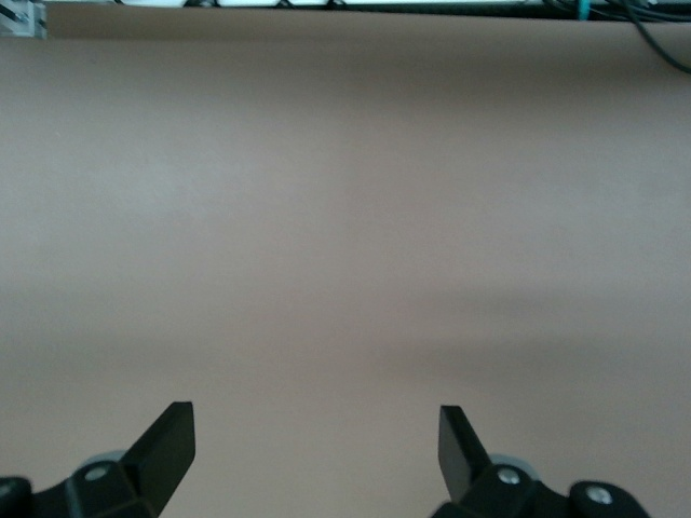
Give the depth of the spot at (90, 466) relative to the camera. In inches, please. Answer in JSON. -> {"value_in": 4.2}
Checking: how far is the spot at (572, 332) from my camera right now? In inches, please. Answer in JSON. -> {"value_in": 21.2}
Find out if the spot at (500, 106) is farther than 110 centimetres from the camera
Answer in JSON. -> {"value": false}
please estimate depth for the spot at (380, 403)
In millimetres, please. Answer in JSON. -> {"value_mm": 552}
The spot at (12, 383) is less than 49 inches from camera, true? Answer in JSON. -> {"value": true}
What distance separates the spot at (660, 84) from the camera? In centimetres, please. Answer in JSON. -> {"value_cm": 51.2}
